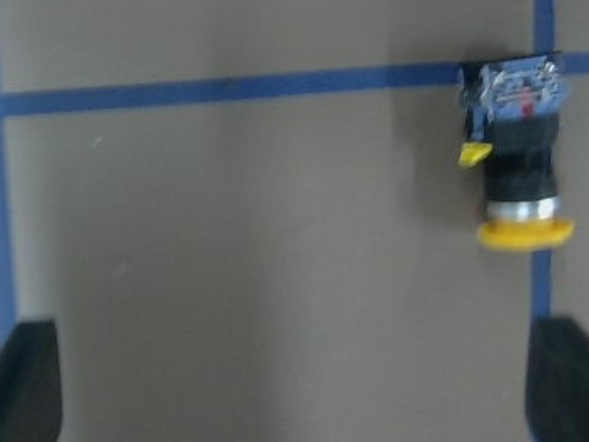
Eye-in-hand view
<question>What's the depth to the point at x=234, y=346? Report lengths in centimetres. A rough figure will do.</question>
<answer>approx. 35 centimetres</answer>
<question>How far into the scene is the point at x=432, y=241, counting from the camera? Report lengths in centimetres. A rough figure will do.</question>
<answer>approx. 36 centimetres</answer>
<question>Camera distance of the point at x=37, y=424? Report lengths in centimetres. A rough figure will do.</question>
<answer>approx. 13 centimetres</answer>
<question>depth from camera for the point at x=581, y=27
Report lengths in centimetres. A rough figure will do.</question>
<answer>approx. 35 centimetres</answer>
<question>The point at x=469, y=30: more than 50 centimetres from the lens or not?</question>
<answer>no</answer>
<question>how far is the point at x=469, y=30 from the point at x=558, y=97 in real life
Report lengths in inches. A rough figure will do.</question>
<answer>approx. 2 inches</answer>
